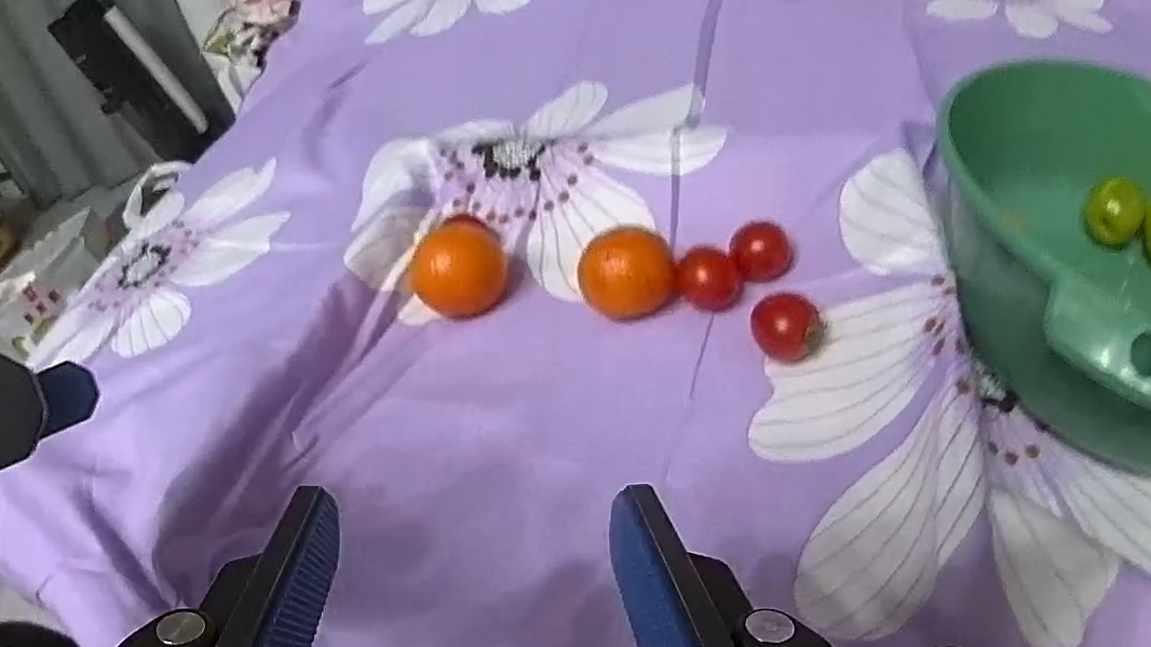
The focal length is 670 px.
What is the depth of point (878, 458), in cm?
19.1
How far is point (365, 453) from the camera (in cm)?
27.9
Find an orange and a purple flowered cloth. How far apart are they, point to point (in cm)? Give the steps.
Orange: pixel (628, 263), depth ≈ 27.4 cm
Purple flowered cloth: pixel (706, 9), depth ≈ 50.6 cm
Difference across the image ≈ 28.3 cm
Depth difference = 50.6 − 27.4 = 23.2 cm
Total distance = √(difference across the image² + depth difference²) = √(28.3² + 23.2²) = 36.6 cm
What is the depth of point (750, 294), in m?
0.28
